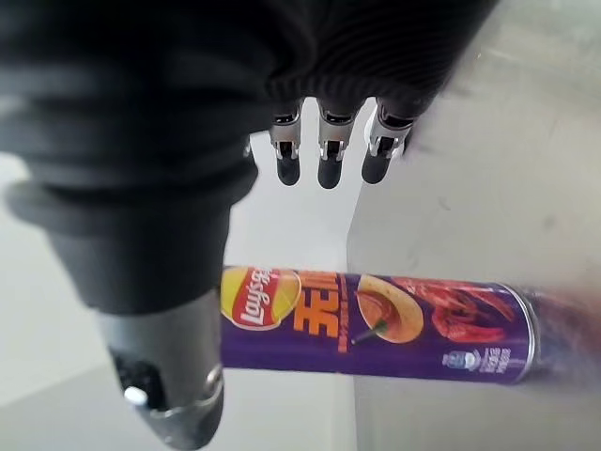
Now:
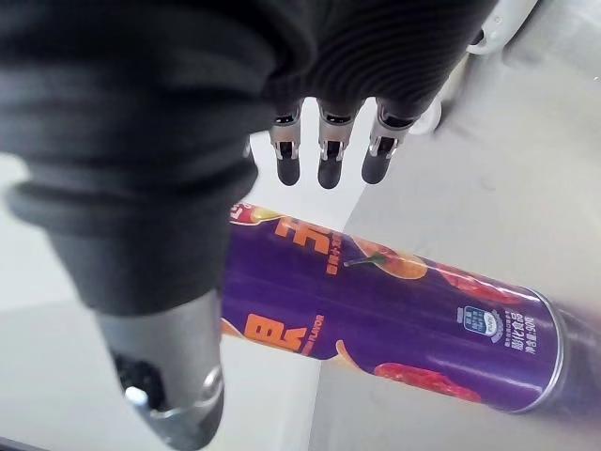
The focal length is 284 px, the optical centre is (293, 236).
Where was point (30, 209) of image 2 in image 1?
on the gripper
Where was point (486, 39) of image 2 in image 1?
hidden
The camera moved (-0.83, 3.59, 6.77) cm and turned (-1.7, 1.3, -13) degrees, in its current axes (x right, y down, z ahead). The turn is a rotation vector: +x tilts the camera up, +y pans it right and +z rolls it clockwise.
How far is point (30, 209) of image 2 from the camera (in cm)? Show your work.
In image 1: it moves with the camera, so can't triangulate
Depth ≈ 4.6 cm
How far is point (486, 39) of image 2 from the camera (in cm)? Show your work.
In image 1: hidden, so can't triangulate
Depth ≈ 24.1 cm
